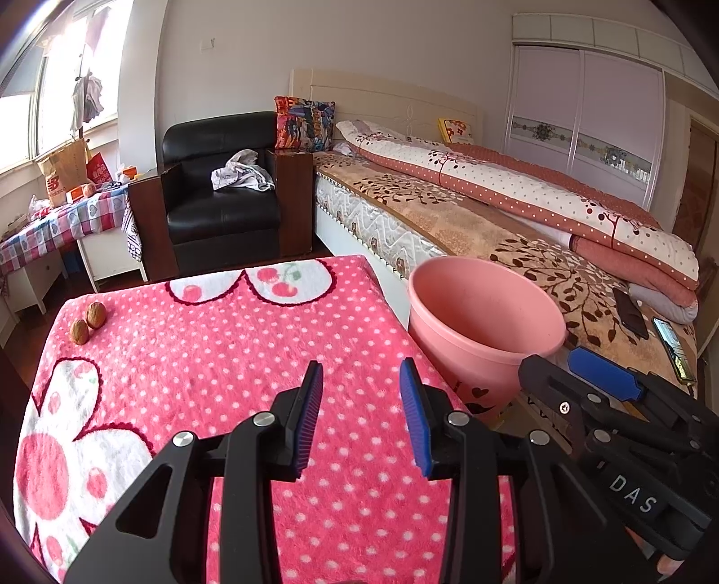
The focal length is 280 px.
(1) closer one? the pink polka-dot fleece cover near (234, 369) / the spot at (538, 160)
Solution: The pink polka-dot fleece cover near (234, 369).
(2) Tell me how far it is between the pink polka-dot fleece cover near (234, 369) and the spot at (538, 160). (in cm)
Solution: ~311.2 centimeters.
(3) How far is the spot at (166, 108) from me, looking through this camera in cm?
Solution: ~114.2 centimeters.
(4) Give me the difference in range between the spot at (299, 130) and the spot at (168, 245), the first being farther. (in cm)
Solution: ~35.0 centimeters.
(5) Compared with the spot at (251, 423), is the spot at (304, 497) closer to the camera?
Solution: No.
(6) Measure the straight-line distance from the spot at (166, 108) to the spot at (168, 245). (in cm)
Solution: ~103.7 centimeters.
